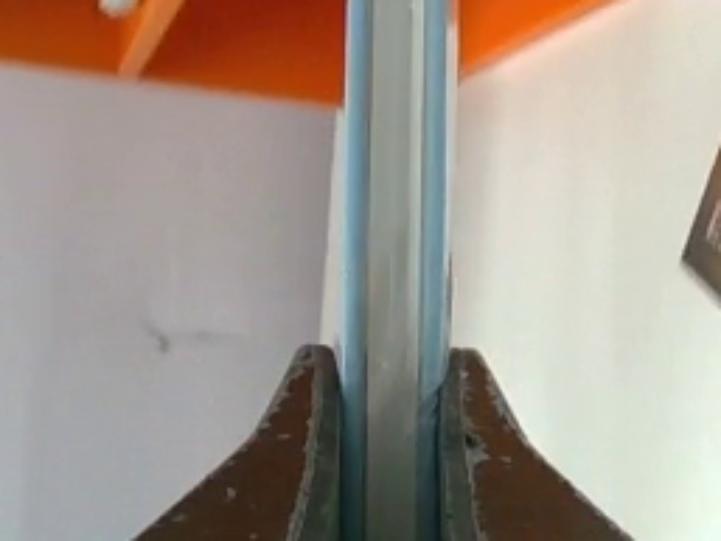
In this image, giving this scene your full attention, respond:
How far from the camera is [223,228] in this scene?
0.949m

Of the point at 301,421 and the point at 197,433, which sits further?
the point at 197,433

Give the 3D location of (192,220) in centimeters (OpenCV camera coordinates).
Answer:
(-14.1, -4.4, 94.2)

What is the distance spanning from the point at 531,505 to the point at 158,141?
0.873 metres

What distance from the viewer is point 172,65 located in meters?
0.713

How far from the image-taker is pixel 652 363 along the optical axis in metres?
0.434

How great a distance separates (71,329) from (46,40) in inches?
11.69

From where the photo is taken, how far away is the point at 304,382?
4.93 inches

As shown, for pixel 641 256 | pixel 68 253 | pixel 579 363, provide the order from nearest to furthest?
pixel 641 256 → pixel 579 363 → pixel 68 253

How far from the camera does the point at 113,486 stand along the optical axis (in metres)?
0.921

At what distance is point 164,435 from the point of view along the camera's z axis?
0.934m

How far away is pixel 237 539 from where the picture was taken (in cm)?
8.5

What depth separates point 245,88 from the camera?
72.8 cm

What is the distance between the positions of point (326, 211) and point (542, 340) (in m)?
0.473

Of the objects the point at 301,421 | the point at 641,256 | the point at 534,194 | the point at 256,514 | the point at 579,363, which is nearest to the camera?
the point at 256,514

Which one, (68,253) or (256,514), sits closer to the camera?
(256,514)

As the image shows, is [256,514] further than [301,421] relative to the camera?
No

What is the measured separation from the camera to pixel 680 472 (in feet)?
1.344

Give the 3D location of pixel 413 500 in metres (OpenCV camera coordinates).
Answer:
(0.005, 0.019, 0.093)

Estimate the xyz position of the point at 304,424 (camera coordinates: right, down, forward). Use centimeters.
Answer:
(-0.5, 1.5, 11.2)

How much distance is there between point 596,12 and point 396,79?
409 millimetres

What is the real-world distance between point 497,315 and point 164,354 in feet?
1.414

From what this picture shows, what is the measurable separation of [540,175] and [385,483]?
45.9 cm
